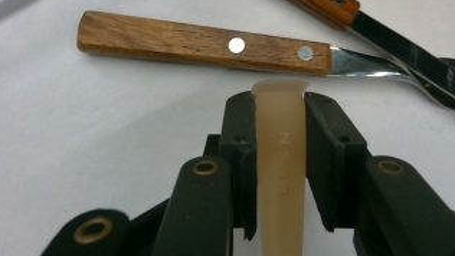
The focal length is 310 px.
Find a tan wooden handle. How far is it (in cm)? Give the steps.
Position in the image: (114, 35)
Opposite edges: (78, 30), (329, 61)
Size in the image = sqrt((329 - 78)**2 + (61 - 30)**2) = 253 px
Real size ~ 9.7 cm
Distance = focal length * real size / size in the image = 310 * 9.7 / 253 = 11.9 cm
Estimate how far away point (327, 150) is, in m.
0.077
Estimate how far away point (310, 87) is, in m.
0.132
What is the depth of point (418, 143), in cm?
13.1
